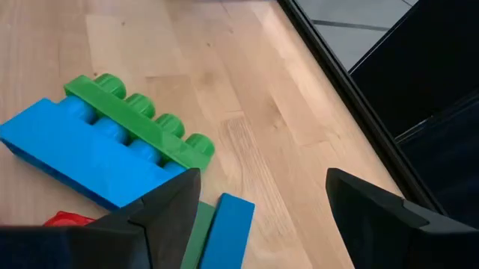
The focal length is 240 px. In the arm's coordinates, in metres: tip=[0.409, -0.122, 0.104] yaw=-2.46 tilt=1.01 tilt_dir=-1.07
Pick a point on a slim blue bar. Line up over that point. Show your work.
Slim blue bar: at (223, 254)
Going straight down, the gripper lands at: (221, 231)
Error right in the picture ≈ 0.003 m
Error up in the picture ≈ -0.015 m
Picture right, in the arm's axes = (cos(yaw), sin(yaw)) = (cos(-2.46), sin(-2.46)) = (-0.777, -0.630)
Picture up, in the arm's axes = (-sin(yaw), cos(yaw)) = (0.630, -0.777)
Move = error right * picture right + error up * picture up = 0.003 * (-0.777, -0.630) + (-0.015) * (0.630, -0.777) = (-0.012, 0.010) m
New position = tip + move = (0.409, -0.122) + (-0.012, 0.010) = (0.397, -0.112) m
Length of the move = sqrt((-0.012)^2 + 0.010^2) = 0.016 m
Lined up to begin with (within 0.02 m)? 0.016 < 0.02, so yes
